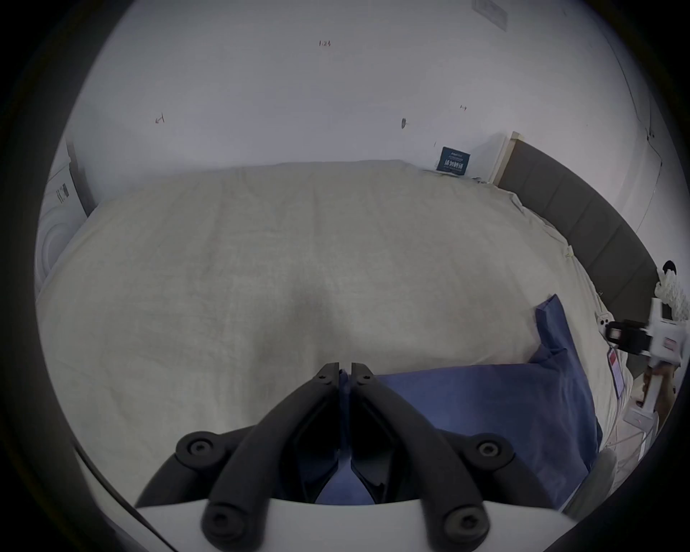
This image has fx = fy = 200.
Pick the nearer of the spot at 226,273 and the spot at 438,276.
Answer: The spot at 226,273, it seems.
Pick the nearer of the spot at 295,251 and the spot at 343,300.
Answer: The spot at 343,300, it seems.
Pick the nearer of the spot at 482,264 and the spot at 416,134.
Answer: The spot at 482,264, it seems.
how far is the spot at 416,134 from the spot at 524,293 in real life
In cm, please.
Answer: ~74.4 cm
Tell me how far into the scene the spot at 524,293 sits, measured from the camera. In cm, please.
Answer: Approximately 31.7 cm.
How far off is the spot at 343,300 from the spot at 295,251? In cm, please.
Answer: About 11.7 cm apart.
